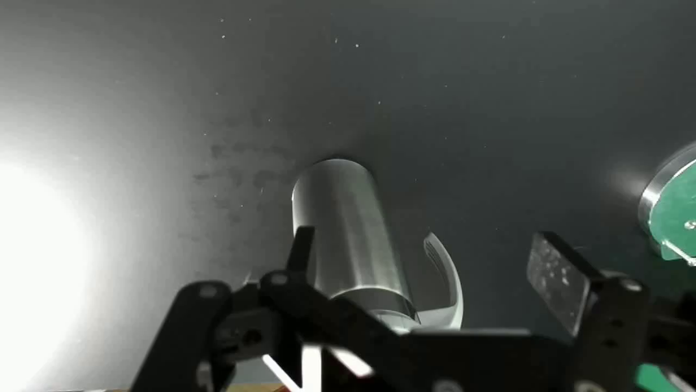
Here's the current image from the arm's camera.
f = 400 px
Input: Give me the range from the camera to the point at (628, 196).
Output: 20.3 inches
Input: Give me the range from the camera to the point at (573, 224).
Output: 20.7 inches
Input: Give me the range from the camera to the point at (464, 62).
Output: 15.7 inches
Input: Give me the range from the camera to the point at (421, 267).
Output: 20.7 inches
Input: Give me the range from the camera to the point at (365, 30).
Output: 14.6 inches
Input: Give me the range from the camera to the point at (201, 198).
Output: 17.0 inches
